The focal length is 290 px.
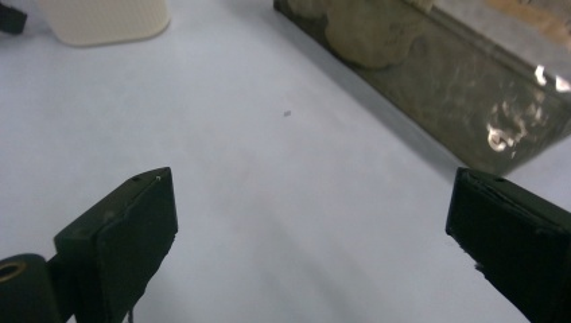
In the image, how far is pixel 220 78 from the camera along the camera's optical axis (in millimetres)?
245

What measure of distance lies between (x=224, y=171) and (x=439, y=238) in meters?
0.15

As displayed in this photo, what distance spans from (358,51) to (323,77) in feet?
0.11

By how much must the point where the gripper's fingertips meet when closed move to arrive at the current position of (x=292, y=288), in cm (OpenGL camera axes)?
(-0.4, -6.6, -5.4)

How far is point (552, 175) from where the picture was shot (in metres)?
0.21

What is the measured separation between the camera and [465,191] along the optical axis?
8.0cm

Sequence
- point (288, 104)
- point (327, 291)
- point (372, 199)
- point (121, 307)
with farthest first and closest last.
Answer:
point (288, 104) > point (372, 199) > point (327, 291) > point (121, 307)

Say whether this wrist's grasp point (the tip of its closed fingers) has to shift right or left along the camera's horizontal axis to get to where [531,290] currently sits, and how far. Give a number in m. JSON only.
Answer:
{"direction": "right", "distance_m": 0.045}

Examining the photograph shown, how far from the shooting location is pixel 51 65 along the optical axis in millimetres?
245

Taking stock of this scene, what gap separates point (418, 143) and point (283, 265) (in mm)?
135

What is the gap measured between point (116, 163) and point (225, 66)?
11.8 centimetres

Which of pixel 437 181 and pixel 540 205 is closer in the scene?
pixel 540 205

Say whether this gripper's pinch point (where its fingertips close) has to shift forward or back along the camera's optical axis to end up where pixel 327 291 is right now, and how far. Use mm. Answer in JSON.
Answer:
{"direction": "forward", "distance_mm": 54}

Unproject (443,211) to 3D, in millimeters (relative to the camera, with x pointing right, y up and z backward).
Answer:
(106, -34, -194)

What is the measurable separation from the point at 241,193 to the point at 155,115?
0.10 m

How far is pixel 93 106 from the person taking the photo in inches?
8.85

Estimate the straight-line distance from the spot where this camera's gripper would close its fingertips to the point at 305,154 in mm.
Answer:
99

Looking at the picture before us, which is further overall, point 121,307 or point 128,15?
point 128,15

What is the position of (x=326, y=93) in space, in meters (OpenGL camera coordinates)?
(0.034, 0.056, -0.242)

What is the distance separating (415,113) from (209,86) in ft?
0.54

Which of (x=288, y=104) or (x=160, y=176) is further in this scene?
(x=288, y=104)

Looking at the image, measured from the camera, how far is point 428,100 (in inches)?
8.12

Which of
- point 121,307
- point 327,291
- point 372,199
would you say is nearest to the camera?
point 121,307

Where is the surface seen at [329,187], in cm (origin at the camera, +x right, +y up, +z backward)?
(3.0, -1.8, -19.9)

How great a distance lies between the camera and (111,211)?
0.06 metres

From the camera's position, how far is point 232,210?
0.19 m

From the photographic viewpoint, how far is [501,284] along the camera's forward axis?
7.1 cm
